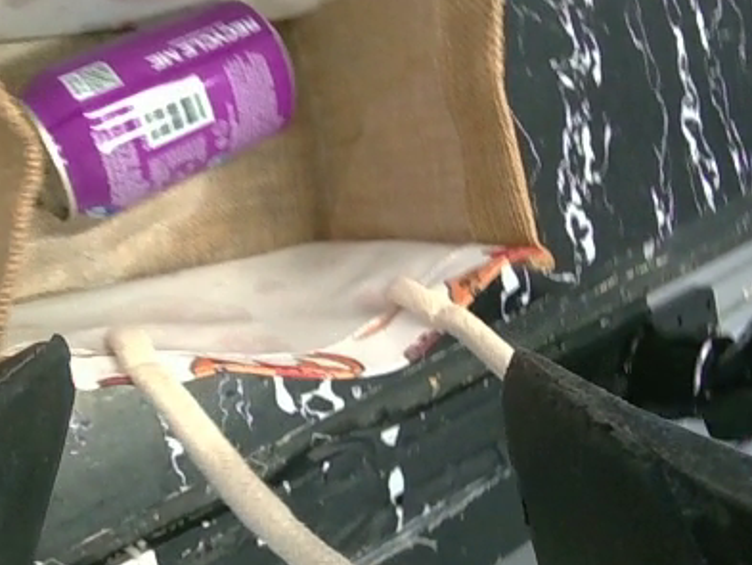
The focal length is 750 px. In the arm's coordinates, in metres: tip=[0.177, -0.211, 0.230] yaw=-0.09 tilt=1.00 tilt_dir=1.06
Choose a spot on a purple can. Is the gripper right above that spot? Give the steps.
Purple can: at (146, 110)
Going straight down, the gripper lands at: (145, 330)
Gap right in the picture: about 0.027 m
Gap up in the picture: about 0.079 m
Picture right, in the arm's axes = (cos(yaw), sin(yaw)) = (cos(-0.09), sin(-0.09)) = (0.996, -0.090)
Picture up, in the arm's axes = (-sin(yaw), cos(yaw)) = (0.090, 0.996)
Move = gap right * picture right + gap up * picture up = 0.027 * (0.996, -0.090) + 0.079 * (0.090, 0.996) = (0.034, 0.076) m
Target = tip + move = (0.177, -0.211) + (0.034, 0.076) = (0.211, -0.135) m
Length of the move = sqrt(0.034^2 + 0.076^2) = 0.083 m
Lined up (within 0.02 m)? 0.083 >= 0.02, so no
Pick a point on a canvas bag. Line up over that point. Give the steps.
Canvas bag: at (393, 177)
Going straight down, the gripper lands at: (145, 330)
Gap right in the picture: about 0.133 m
Gap up in the picture: about 0.058 m
Picture right, in the arm's axes = (cos(yaw), sin(yaw)) = (cos(-0.09), sin(-0.09)) = (0.996, -0.090)
Picture up, in the arm's axes = (-sin(yaw), cos(yaw)) = (0.090, 0.996)
Move = gap right * picture right + gap up * picture up = 0.133 * (0.996, -0.090) + 0.058 * (0.090, 0.996) = (0.138, 0.046) m
Target = tip + move = (0.177, -0.211) + (0.138, 0.046) = (0.315, -0.165) m
Length of the move = sqrt(0.138^2 + 0.046^2) = 0.145 m
Lined up before moving (within 0.02 m)? 0.145 >= 0.02, so no
